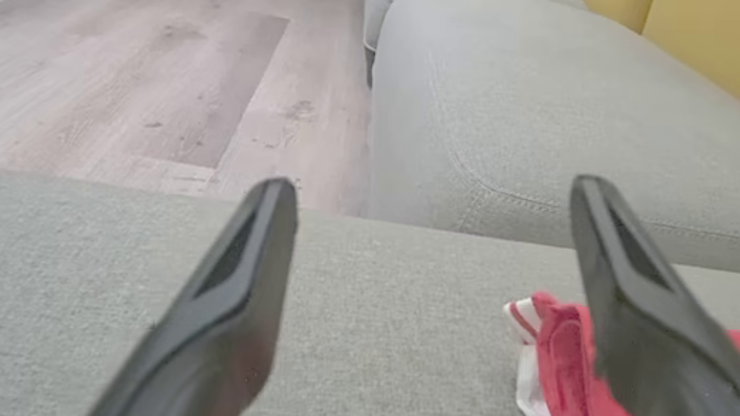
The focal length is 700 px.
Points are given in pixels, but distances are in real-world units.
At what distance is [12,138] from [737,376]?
129.9 cm

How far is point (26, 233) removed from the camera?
1.138 feet

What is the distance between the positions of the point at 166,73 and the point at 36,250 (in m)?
1.376

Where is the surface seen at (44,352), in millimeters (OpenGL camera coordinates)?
(-119, -53, -270)

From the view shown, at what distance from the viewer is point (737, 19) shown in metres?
1.190

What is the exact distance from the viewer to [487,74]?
2.731 ft

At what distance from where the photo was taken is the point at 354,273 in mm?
360

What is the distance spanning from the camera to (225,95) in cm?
156.7

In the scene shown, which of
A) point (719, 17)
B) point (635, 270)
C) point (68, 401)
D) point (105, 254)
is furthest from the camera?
point (719, 17)

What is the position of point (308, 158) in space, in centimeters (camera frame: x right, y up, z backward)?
(-11.8, 9.9, -136.9)

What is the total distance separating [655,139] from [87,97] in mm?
1117

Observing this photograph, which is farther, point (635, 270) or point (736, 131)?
point (736, 131)

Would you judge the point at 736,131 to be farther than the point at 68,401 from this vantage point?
Yes

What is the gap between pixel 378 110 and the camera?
3.781 ft

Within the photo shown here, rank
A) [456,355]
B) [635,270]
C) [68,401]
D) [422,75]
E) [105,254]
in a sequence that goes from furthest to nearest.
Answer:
[422,75]
[105,254]
[456,355]
[68,401]
[635,270]

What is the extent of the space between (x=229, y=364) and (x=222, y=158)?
1.245 meters

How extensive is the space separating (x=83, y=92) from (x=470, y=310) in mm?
1285

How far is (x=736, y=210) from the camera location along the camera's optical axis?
62.6 centimetres

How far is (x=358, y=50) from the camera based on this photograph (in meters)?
2.112

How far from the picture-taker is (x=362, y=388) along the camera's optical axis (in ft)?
0.914

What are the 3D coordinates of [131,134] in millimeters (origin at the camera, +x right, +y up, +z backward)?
(-436, 138, -1304)

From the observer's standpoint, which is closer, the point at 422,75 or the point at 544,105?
the point at 544,105

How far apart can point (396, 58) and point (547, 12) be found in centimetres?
37.5
